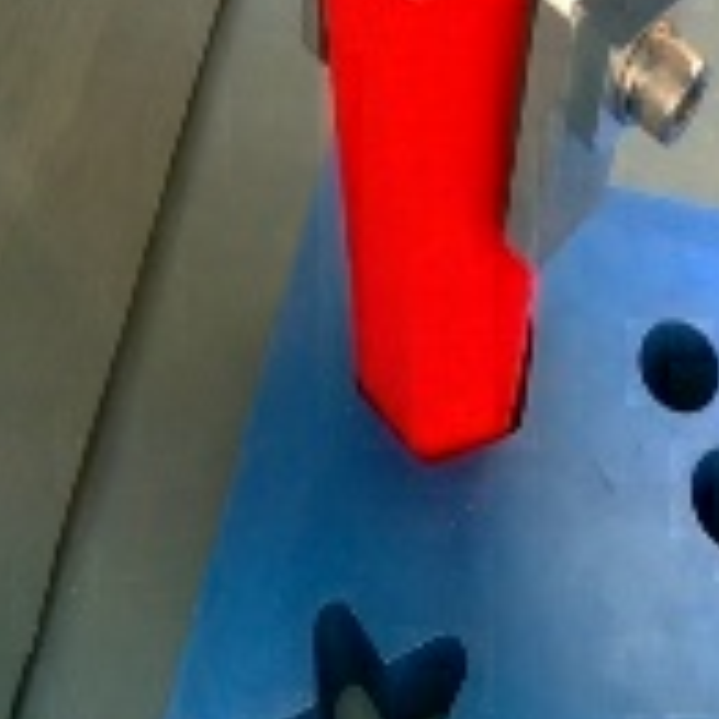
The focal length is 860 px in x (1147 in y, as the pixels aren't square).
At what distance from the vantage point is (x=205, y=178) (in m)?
0.295

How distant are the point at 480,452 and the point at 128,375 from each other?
0.122m

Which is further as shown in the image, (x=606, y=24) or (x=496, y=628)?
(x=496, y=628)

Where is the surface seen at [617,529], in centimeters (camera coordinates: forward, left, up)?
(18.5, -5.5, -2.7)

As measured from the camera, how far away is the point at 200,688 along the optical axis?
17.9 centimetres

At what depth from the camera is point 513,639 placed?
17.8 centimetres

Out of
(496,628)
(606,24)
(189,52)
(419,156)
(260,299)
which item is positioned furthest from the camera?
(189,52)

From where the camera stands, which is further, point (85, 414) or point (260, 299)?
point (260, 299)

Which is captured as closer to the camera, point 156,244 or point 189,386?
point 189,386

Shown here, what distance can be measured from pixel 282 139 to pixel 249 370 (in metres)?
0.070

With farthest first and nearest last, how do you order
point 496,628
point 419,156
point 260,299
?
point 260,299 > point 496,628 > point 419,156

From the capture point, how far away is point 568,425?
195 mm

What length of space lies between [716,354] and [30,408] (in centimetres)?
18.0

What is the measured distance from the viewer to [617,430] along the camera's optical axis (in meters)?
0.194

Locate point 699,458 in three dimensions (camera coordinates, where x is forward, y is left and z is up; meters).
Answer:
(0.190, -0.076, -0.016)

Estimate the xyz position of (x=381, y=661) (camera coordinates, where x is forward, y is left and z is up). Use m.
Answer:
(0.180, -0.005, -0.046)

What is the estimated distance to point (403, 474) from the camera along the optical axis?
0.634ft

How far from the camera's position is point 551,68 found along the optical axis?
0.369 feet

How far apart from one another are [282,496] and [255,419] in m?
0.016

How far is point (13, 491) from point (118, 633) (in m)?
0.040

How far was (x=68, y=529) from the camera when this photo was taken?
9.77 inches

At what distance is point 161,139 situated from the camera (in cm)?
28.8

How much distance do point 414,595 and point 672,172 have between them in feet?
0.533
